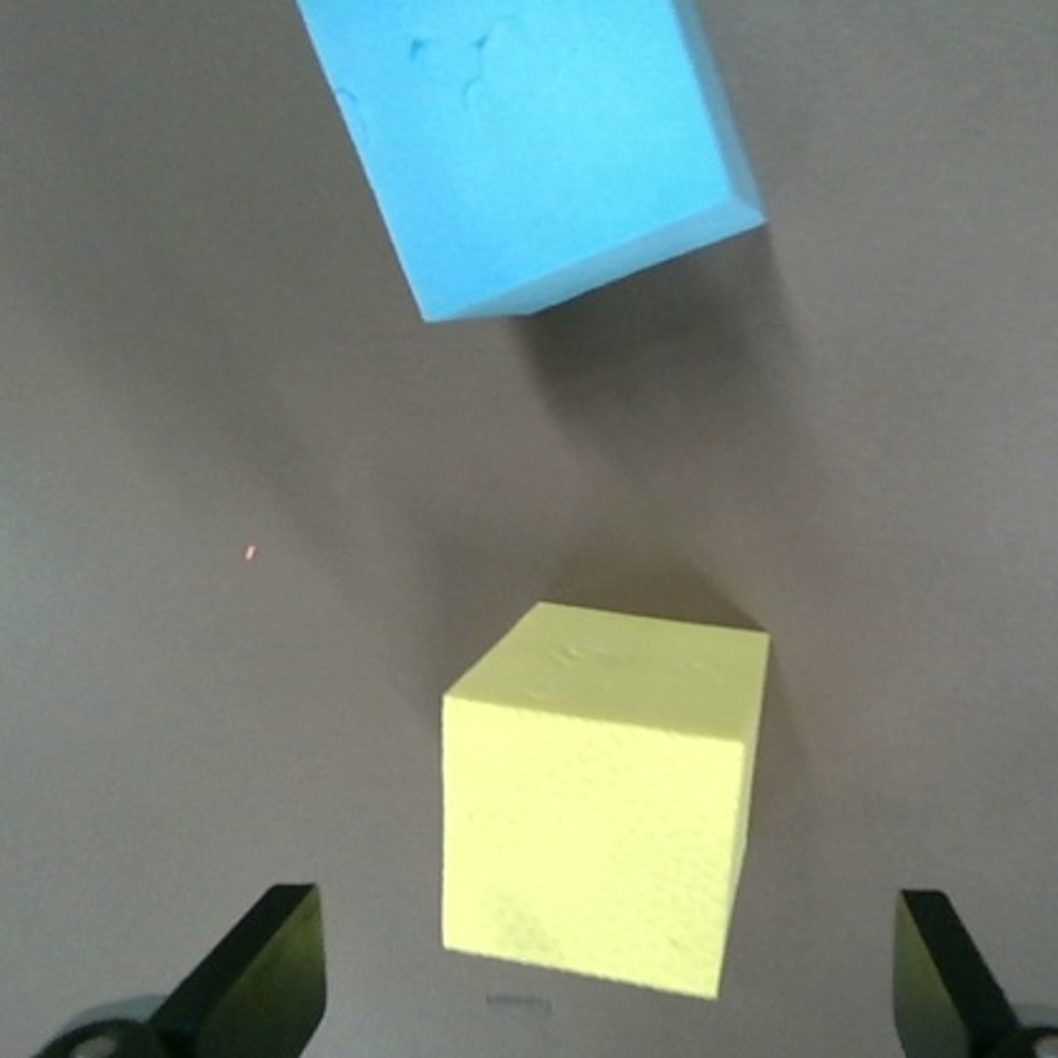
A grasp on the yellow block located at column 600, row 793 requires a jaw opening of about 0.06 m.
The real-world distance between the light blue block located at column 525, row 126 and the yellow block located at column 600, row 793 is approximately 0.12 m.
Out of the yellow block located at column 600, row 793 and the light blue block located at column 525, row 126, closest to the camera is the light blue block.
